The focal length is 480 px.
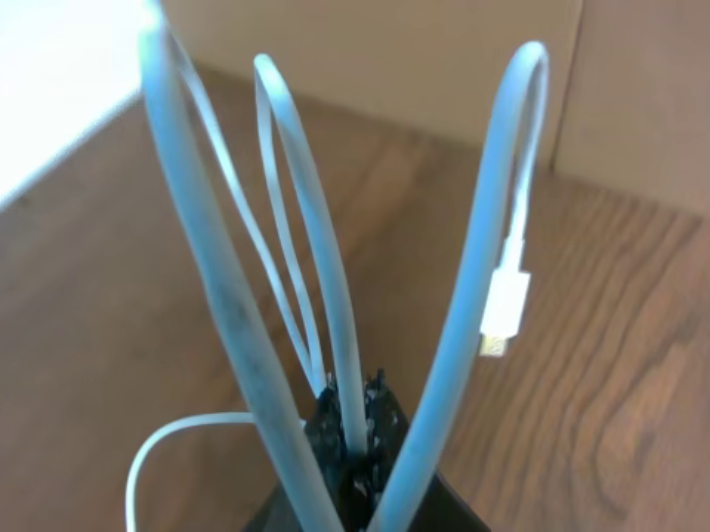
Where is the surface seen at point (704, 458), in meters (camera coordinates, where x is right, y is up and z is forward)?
(0.158, -0.087, 0.218)

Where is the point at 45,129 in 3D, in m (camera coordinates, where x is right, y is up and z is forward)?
(-0.286, 0.126, 0.432)

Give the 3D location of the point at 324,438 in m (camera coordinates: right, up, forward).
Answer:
(-0.005, -0.028, 0.079)

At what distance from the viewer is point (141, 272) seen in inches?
14.02

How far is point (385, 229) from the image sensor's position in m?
0.334

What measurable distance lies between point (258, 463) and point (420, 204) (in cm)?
19.8

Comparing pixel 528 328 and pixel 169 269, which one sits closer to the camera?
pixel 528 328

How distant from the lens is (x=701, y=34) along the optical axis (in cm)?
22.7

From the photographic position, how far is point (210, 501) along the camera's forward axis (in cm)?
25.2

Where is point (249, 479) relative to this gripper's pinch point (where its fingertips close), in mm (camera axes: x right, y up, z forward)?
(-54, -79, 159)

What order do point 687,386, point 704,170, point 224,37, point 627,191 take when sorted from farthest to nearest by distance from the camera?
point 224,37
point 627,191
point 704,170
point 687,386

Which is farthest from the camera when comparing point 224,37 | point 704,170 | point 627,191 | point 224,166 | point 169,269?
point 224,37

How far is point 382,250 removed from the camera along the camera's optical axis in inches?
12.76

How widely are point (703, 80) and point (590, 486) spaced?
0.205 meters

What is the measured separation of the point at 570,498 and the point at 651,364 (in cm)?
8.2

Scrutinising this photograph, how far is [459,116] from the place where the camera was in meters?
0.351

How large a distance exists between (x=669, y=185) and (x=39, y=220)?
48.4 cm

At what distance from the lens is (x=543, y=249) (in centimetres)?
29.9

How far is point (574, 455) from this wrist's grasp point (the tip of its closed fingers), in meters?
0.180

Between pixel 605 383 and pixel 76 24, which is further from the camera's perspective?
pixel 76 24

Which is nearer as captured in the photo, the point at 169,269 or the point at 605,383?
the point at 605,383

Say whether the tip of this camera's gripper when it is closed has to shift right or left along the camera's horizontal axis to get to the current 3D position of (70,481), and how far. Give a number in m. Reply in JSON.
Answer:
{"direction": "left", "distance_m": 0.163}

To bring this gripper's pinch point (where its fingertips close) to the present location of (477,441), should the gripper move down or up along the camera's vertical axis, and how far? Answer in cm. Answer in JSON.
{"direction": "down", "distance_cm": 5.3}

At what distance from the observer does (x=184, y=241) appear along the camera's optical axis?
36.6 cm

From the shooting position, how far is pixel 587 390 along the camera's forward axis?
245 mm

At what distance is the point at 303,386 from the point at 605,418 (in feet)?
0.518

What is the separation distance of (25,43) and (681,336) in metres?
0.521
